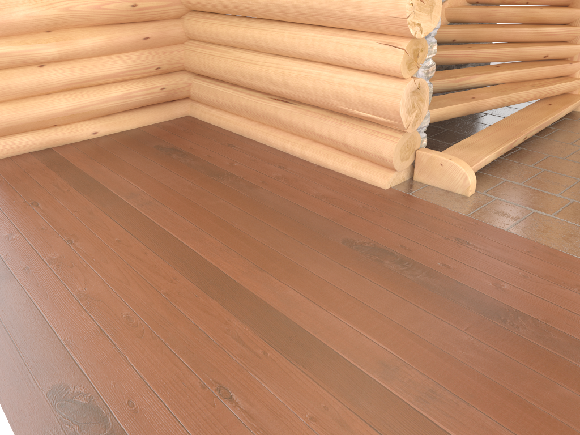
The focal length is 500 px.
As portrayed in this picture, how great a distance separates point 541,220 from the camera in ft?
11.8

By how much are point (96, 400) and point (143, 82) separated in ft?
13.8

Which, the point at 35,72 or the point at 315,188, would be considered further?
the point at 35,72

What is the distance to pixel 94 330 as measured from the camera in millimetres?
2654

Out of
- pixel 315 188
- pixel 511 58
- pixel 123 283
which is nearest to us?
pixel 123 283

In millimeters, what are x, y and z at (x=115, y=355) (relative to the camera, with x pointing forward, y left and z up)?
(2482, 863, -684)

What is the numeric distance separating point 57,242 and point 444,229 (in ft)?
8.85

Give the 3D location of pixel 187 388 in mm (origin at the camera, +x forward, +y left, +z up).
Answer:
(2286, 468, -777)

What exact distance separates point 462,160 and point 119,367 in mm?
3065

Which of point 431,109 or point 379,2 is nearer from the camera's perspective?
point 379,2

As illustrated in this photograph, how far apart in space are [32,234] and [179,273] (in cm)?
127

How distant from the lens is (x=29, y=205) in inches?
158

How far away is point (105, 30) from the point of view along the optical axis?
17.1ft

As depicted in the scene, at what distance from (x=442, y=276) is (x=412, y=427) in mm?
1151

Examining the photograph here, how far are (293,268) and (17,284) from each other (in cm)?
168

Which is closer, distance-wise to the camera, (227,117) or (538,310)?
(538,310)

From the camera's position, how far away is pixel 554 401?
2.17 m

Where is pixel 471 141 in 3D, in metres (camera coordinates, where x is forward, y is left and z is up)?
(4.52, -1.63, 0.69)

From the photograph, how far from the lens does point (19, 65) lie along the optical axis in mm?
4819

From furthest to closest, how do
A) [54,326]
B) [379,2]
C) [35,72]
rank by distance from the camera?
1. [35,72]
2. [379,2]
3. [54,326]

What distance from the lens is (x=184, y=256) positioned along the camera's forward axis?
3.28 metres

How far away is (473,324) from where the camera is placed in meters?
2.63

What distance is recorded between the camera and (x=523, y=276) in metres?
3.00
